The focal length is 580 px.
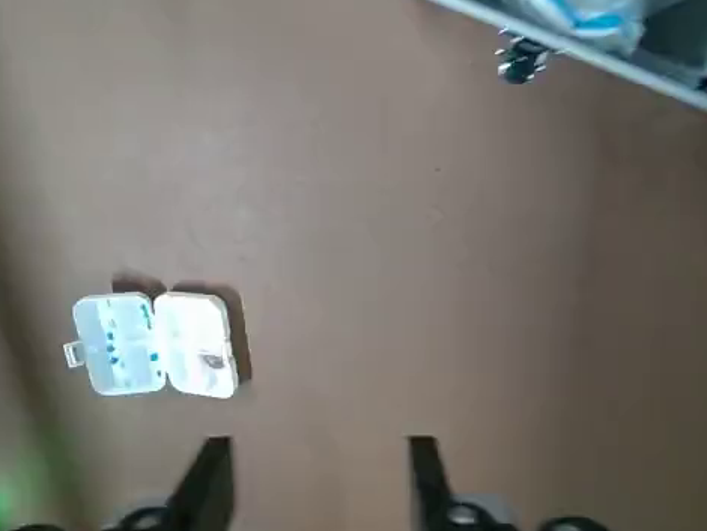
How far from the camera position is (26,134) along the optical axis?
551 mm

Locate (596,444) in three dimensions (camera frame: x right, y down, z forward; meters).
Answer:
(0.211, 0.155, 0.505)

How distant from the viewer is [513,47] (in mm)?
310

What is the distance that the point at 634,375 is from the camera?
1.543ft

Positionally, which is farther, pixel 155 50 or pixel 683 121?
pixel 155 50

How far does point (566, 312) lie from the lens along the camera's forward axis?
18.35 inches

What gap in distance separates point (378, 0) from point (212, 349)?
349 millimetres

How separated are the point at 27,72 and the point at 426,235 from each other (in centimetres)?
39.0

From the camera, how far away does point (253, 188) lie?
504mm

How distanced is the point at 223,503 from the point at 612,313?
0.394m

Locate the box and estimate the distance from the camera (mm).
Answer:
(155, 345), 585 mm

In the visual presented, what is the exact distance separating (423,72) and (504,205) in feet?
0.385

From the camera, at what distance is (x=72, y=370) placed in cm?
66.1

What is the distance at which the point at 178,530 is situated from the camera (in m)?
0.110

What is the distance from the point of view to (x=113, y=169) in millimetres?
538

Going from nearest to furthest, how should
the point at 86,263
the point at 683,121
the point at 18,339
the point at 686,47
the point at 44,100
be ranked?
the point at 686,47, the point at 683,121, the point at 44,100, the point at 86,263, the point at 18,339

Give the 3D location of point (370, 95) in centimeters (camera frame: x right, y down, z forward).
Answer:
(1.3, -13.0, 44.4)

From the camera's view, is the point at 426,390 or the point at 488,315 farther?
the point at 426,390
